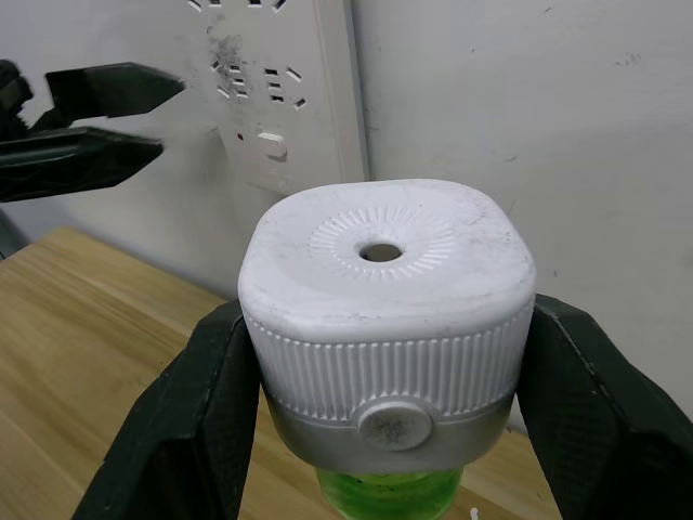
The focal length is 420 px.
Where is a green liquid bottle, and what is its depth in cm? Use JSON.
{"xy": [390, 494], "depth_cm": 9.0}
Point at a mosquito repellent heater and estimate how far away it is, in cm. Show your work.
Pixel: (384, 281)
Opposite edges: (255, 349), (524, 349)
Apparent size = 524 - 255 = 269 px
Physical size ~ 4.9 cm
Depth = focal length * physical size / apparent size = 420 * 4.9 / 269 = 7.7 cm
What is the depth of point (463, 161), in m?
0.199
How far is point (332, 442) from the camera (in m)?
0.078
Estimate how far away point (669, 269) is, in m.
0.177
